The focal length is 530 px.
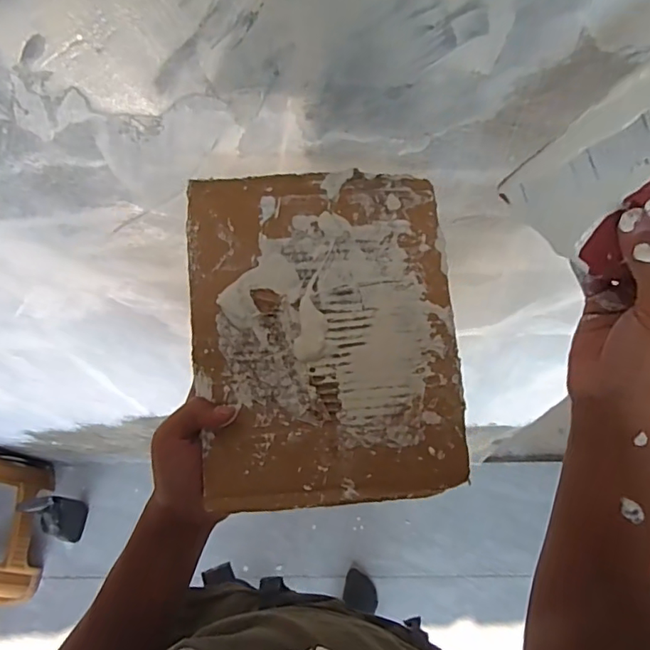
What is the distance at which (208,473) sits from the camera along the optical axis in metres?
0.366

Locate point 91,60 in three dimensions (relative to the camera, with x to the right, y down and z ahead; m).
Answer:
(-0.155, -0.175, 0.356)

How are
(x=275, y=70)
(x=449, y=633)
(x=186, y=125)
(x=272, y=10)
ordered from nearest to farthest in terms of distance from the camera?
(x=272, y=10) → (x=275, y=70) → (x=186, y=125) → (x=449, y=633)

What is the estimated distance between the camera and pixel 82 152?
426mm

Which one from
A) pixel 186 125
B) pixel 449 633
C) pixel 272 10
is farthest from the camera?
pixel 449 633

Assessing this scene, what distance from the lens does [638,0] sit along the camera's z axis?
1.070ft

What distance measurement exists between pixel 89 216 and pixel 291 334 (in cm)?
25.6

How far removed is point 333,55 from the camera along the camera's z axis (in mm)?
356

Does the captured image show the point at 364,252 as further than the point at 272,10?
Yes

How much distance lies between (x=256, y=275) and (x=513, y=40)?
0.745 feet

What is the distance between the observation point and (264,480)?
0.366m

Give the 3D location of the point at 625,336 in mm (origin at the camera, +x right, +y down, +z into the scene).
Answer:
(164, 7, 293)

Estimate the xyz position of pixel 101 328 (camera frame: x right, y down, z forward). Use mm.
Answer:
(-306, 7, 715)

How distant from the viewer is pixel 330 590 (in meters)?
1.355

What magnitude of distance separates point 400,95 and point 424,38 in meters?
0.043

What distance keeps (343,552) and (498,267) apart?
1.061m

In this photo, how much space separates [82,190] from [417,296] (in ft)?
1.013

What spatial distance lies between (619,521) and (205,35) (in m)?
0.392

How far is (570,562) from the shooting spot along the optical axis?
1.112 ft

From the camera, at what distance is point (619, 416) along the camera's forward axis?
299 millimetres

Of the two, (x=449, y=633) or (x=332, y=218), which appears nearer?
(x=332, y=218)

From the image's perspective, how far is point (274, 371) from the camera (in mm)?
375

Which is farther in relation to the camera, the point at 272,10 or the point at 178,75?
the point at 178,75
